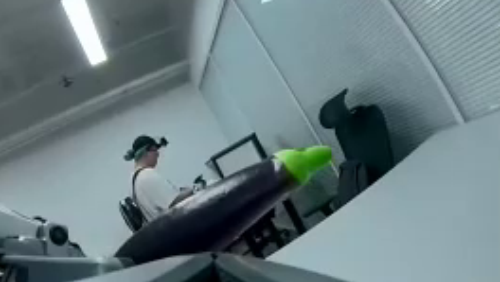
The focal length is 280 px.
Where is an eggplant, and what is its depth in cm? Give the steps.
Position in the image: (218, 214)
Opposite edges: (213, 186), (240, 233)
Size in the image = √((240 - 213)² + (233 - 186)²) = 54 px
Physical size ≈ 3.1 cm
Distance = focal length × physical size / size in the image = 280 × 3.1 / 54 = 16.1 cm
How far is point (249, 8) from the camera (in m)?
2.378
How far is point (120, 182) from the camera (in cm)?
437.0
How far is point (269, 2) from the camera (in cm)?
207.8
